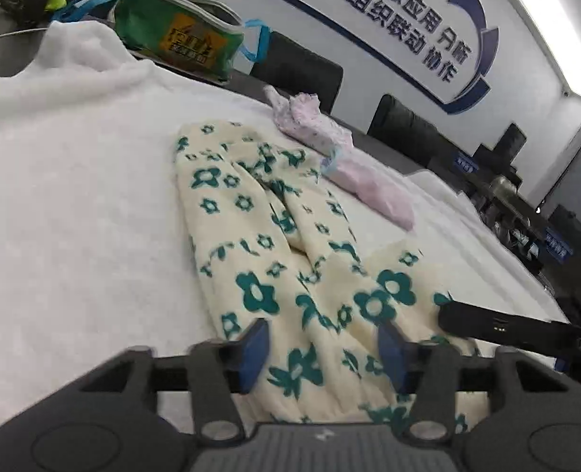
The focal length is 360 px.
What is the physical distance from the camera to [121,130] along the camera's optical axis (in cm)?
32.4

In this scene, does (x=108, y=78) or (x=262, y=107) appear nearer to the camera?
(x=108, y=78)

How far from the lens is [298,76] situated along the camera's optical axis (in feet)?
5.646

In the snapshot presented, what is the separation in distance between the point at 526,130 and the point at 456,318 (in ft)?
15.370

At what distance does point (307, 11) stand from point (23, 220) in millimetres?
2785

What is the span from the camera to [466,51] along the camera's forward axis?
9.285ft

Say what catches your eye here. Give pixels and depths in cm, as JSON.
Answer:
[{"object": "white-covered worktop", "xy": [64, 207], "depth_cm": 20.1}]

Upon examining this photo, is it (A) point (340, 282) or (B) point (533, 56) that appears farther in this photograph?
(B) point (533, 56)

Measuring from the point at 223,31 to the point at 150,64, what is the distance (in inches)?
8.96

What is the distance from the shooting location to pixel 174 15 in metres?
0.582

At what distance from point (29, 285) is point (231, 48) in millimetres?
676

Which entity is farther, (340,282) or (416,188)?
(416,188)

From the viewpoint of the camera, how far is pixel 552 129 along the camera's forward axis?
11.523ft

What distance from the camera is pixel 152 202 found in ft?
0.847

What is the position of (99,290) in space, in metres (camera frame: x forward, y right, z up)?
(0.171, -0.104, -0.029)

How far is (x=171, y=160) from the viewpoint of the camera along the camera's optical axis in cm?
32.8

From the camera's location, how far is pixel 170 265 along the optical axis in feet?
0.712

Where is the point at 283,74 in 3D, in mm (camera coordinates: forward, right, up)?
(1691, -50, 826)
